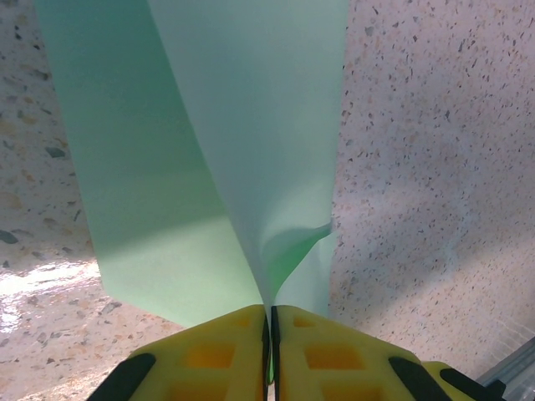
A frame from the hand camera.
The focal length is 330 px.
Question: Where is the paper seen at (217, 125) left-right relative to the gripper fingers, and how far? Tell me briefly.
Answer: About 1.8 cm left.

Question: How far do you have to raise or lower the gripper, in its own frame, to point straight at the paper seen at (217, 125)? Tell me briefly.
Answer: 4.6 cm up in the tool frame.

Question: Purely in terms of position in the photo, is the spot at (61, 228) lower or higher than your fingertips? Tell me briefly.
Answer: In the photo, the spot at (61, 228) appears higher than the fingertips.

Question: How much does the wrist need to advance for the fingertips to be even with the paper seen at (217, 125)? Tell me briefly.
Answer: Around 3.7 cm forward.

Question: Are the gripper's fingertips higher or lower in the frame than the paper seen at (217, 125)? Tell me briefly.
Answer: In the frame, the gripper's fingertips appear lower than the paper seen at (217, 125).

